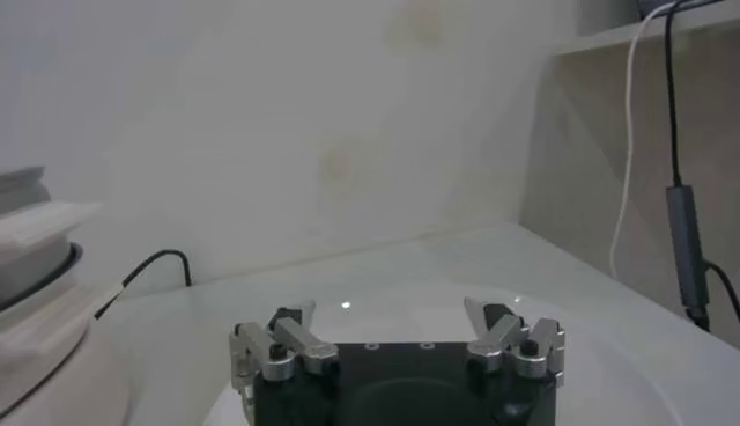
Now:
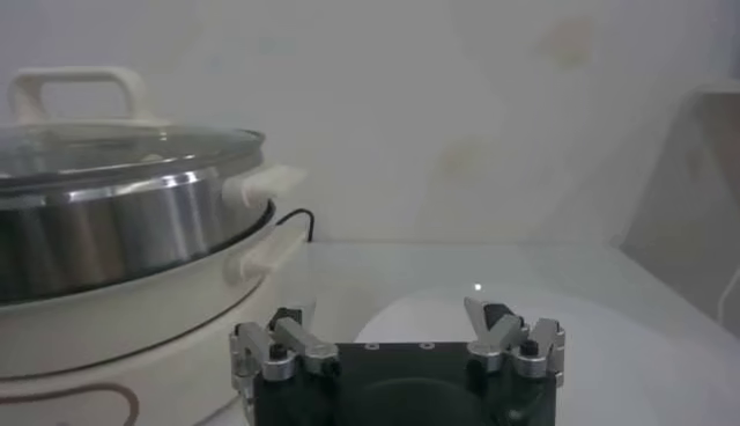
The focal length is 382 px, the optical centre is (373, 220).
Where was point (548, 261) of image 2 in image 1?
[450, 251]
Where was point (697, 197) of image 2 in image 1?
[575, 159]
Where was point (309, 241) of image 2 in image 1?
[188, 285]
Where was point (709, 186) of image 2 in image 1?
[583, 147]
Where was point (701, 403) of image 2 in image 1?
[611, 377]
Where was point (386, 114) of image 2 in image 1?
[243, 124]
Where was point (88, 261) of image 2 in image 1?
out of view
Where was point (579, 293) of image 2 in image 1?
[483, 279]
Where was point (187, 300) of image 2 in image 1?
out of view
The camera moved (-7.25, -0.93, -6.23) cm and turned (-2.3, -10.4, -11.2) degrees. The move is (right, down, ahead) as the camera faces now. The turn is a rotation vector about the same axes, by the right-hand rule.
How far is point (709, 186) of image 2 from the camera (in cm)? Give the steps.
In image 1: (583, 147)
Lens distortion: small
With the camera's turn undone = (583, 147) rotated by (2.3, 10.4, 11.2) degrees = (700, 176)
Disparity in y = 176 - 186 = -10 px
Pixels from centre = 176 - 220 = -44 px
Depth = (focal length × move down - pixels from centre × move ahead) / disparity = (382 × (-0.93) - (-44) × (-6.23)) / (-10) = (-355.26 - 274.12) / (-10) = -629.38 / (-10) = 62.9 cm
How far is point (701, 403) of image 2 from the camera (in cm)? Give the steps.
In image 1: (611, 377)
Lens distortion: small
With the camera's turn undone = (611, 377) rotated by (2.3, 10.4, 11.2) degrees = (674, 434)
Disparity in y = 434 - 403 = 31 px
Pixels from centre = 434 - 220 = 214 px
Depth = (focal length × move down - pixels from centre × move ahead) / disparity = (382 × (-0.93) - 214 × (-6.23)) / 31 = (-355.26 - (-1333.22)) / 31 = 977.96 / 31 = 31.5 cm
